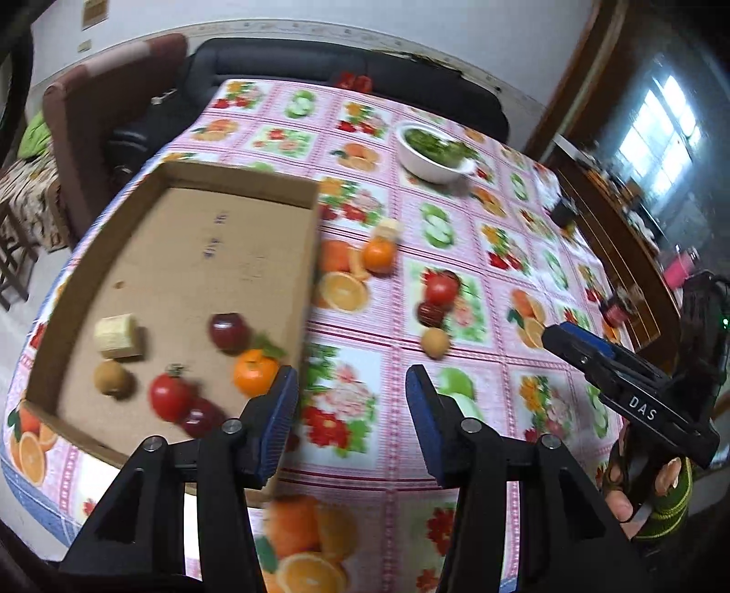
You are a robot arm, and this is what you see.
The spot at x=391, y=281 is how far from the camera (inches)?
11.3 inches

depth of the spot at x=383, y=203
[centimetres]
35.7 centimetres

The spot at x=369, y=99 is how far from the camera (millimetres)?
471 millimetres

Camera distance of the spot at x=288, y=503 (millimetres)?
150 millimetres

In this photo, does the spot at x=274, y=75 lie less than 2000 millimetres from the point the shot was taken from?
yes

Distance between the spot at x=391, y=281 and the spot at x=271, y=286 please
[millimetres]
121 millimetres

